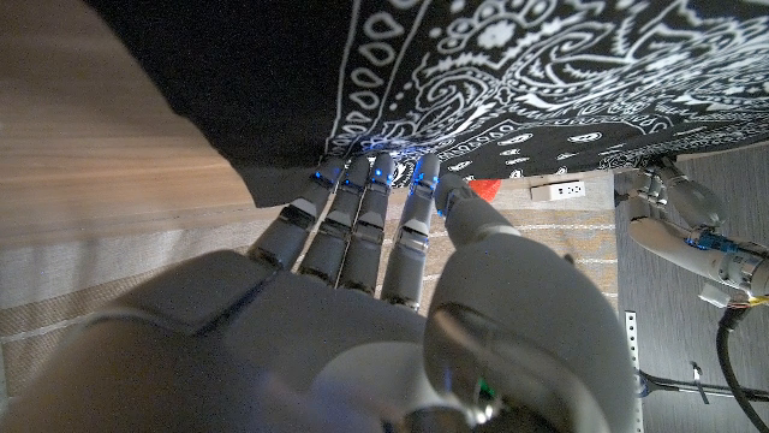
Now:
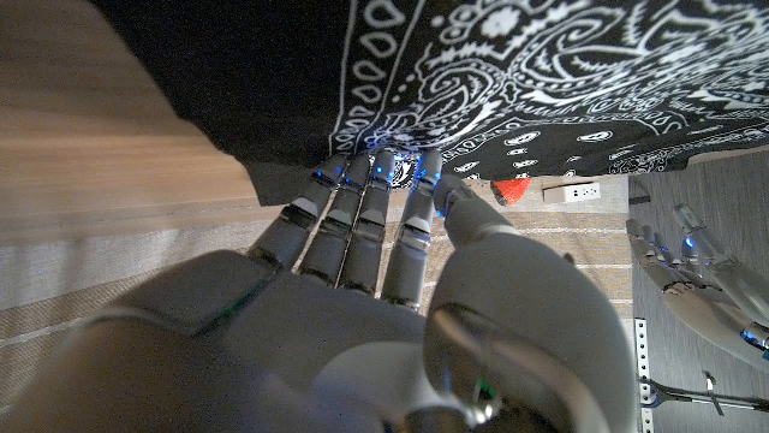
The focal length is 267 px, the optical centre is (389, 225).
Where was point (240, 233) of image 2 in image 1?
[241, 233]
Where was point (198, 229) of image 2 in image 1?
[201, 229]
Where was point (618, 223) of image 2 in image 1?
[603, 219]
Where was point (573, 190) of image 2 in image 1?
[558, 188]
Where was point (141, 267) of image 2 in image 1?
[149, 265]
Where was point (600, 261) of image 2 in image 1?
[586, 256]
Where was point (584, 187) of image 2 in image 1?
[569, 185]
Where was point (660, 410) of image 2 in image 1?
[649, 400]
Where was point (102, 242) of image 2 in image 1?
[112, 242]
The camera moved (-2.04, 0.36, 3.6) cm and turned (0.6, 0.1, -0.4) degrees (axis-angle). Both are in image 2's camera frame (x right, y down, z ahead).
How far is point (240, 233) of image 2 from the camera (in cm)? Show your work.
Match in image 1: (241, 233)
Lens distortion: small
With the camera's turn undone = (241, 233) rotated by (-0.6, -0.1, 0.4) degrees = (240, 235)
Parallax in y = 235 - 233 = 2 px, too small to triangulate
Estimated depth ~ 60.4 cm
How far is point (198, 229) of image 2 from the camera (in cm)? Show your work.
Match in image 1: (201, 229)
Lens distortion: small
With the camera's turn undone = (201, 229) rotated by (-0.6, -0.1, 0.4) degrees = (200, 230)
Parallax in x = 200 - 198 = 2 px, too small to triangulate
Estimated depth ~ 58.2 cm
